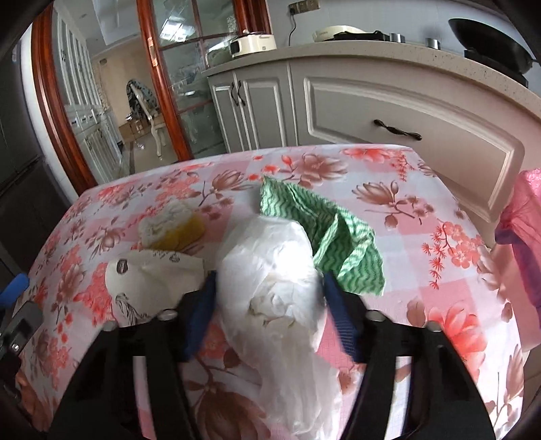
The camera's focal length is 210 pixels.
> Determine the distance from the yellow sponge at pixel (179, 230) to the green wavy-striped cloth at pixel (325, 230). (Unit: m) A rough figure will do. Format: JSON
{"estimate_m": 0.13}
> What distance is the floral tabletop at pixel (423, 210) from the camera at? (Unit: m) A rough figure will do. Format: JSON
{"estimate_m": 0.19}
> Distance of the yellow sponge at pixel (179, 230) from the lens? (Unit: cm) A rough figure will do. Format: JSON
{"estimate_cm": 18}
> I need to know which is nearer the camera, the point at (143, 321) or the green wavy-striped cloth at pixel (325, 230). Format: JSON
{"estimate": "point at (143, 321)"}
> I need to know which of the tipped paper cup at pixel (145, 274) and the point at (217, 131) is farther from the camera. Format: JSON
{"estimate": "point at (217, 131)"}
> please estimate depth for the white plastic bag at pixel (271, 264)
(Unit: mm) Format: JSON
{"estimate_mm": 102}
